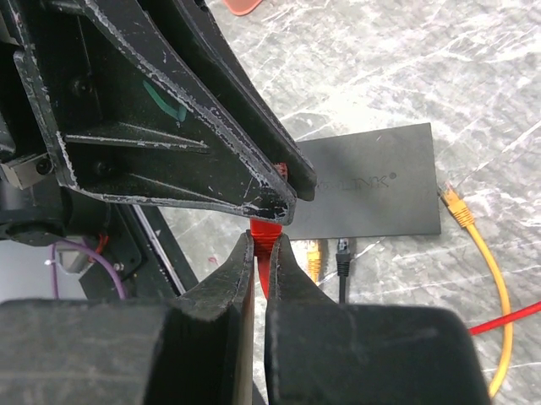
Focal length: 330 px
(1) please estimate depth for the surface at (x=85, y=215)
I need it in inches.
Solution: I'd say 16.1 in.
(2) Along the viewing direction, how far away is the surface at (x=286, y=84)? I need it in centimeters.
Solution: 38.0 cm, roughly.
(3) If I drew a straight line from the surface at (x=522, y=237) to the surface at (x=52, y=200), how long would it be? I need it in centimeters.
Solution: My estimate is 45.6 cm.
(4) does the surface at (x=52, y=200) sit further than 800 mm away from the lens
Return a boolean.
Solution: False
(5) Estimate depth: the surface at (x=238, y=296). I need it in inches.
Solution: Its depth is about 3.1 in.
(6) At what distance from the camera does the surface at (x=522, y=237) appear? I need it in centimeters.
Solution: It's roughly 27.9 cm from the lens.
